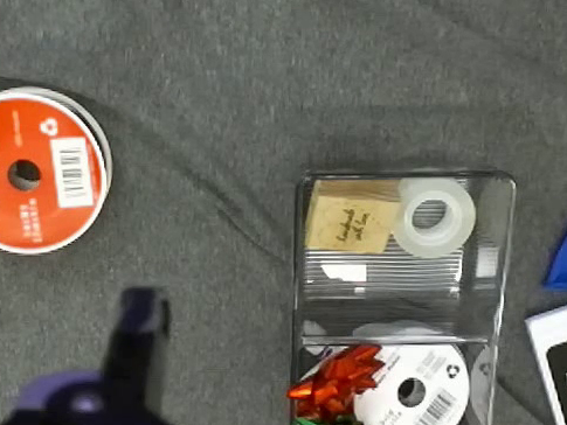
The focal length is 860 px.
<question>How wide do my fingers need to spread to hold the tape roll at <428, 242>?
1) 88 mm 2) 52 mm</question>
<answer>2</answer>
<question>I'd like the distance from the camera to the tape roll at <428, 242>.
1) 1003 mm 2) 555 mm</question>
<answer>2</answer>
